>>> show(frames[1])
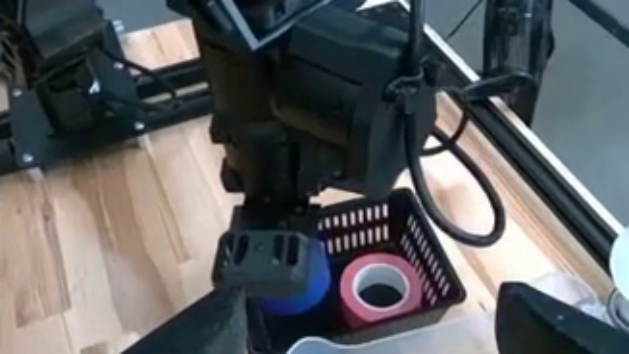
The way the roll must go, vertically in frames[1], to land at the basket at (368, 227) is up.
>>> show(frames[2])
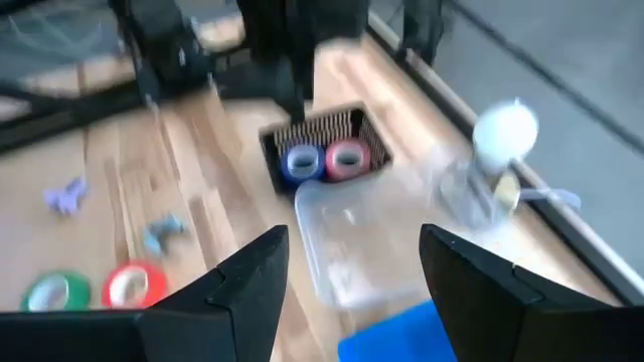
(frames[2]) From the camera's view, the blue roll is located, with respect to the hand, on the left.
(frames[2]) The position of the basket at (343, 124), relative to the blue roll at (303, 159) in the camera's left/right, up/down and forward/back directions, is 6 centimetres right, 5 centimetres up and 2 centimetres forward.
